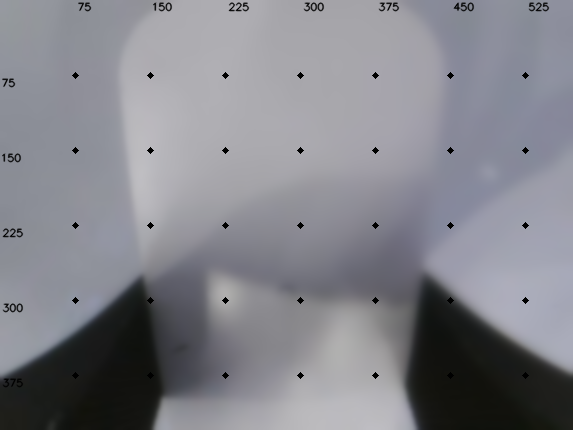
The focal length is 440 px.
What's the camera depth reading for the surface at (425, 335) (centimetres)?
9.7
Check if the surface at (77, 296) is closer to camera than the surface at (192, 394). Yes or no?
No.
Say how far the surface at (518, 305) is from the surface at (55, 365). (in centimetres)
14.5
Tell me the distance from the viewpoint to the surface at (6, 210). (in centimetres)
12.3
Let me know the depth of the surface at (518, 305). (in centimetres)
15.5
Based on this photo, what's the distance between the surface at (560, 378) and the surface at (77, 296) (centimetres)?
12.8
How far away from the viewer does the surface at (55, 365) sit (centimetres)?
7.4
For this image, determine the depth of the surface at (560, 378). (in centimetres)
6.8
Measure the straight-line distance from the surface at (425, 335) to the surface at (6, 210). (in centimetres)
11.5
